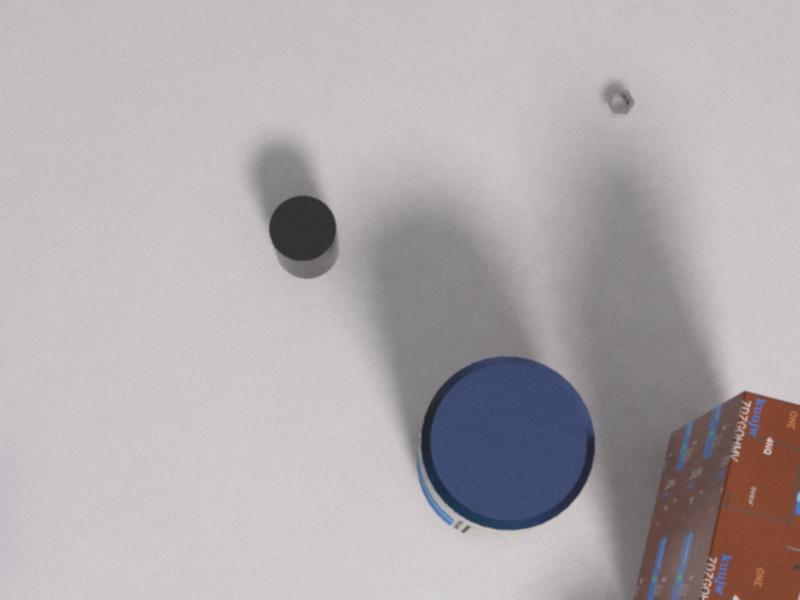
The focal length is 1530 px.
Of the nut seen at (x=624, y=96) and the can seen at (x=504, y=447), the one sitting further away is the nut.
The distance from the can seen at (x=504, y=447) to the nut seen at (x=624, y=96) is 23 cm.
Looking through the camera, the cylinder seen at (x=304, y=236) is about 73 cm away.
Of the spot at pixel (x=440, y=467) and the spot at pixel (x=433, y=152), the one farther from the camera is the spot at pixel (x=433, y=152).
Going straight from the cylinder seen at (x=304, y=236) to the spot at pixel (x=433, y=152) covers 9 cm.
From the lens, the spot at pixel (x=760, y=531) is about 58 cm away.
